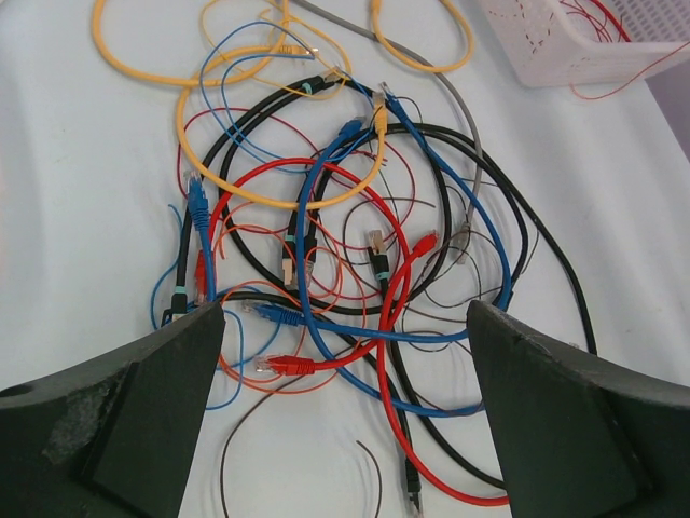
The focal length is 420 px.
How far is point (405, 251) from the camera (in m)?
0.37
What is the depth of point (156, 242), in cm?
31.8
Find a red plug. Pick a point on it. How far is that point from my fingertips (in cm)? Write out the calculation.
Where the fingertips would meet: pixel (343, 312), depth ≈ 14.9 cm
Red plug: pixel (288, 366), depth ≈ 28.5 cm
Forward = object depth - fingertip depth = 28.5 - 14.9 = 13.6 cm
Right of the fingertips ≈ -3.9 cm
Down from the fingertips ≈ 5.3 cm
Straight-line distance = sqrt(forward^2 + right^2 + down^2) = sqrt(13.6^2 + (-3.9)^2 + 5.3^2) = 15.1 cm
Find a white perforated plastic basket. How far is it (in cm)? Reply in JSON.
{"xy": [550, 49], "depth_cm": 46.5}
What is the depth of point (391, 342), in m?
0.35
